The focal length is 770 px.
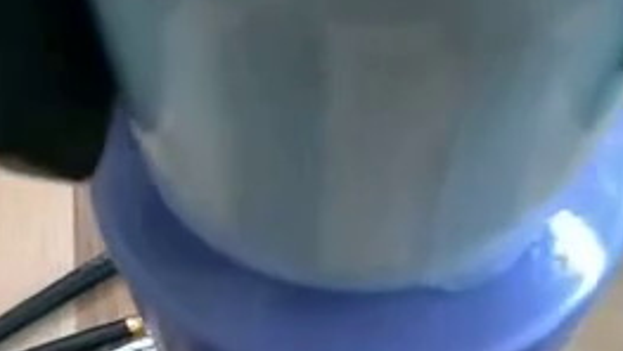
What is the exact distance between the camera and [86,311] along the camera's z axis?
229 mm

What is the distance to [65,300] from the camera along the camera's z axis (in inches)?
9.05

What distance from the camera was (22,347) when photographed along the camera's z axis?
0.729ft

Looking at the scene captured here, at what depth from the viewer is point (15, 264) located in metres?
0.24

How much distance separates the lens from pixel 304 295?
54 millimetres

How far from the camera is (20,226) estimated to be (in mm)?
256

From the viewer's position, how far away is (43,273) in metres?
0.24

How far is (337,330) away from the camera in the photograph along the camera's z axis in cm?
5.3

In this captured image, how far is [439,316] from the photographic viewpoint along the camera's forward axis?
54mm
